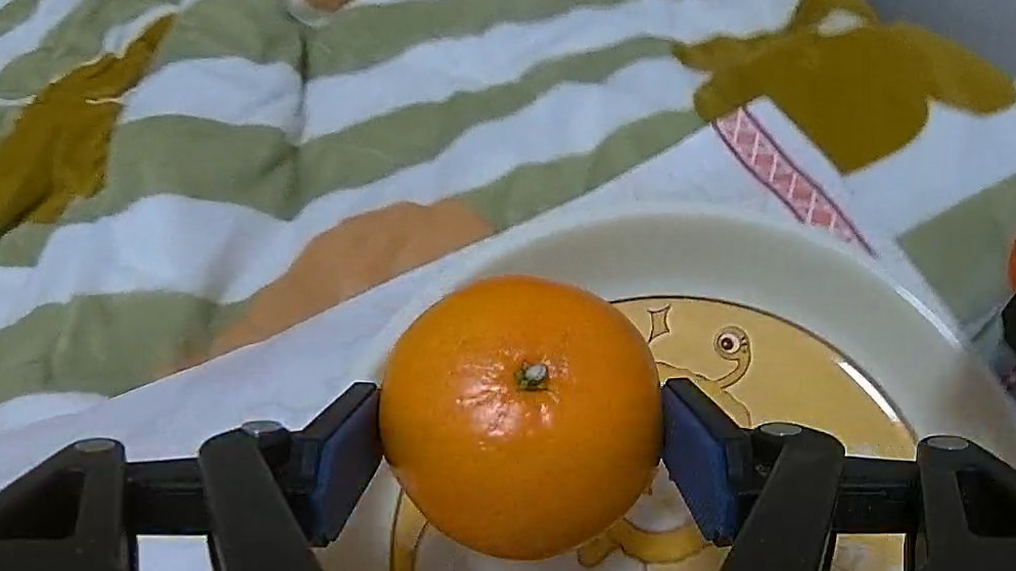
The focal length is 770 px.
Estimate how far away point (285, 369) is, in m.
0.252
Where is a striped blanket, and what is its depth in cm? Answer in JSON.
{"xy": [125, 114], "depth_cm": 50.6}
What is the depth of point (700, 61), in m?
0.543
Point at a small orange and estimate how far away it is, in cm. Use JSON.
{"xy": [522, 395], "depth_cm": 12.9}
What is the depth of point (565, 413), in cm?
12.8
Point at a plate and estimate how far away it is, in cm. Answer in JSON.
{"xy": [784, 322], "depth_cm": 23.8}
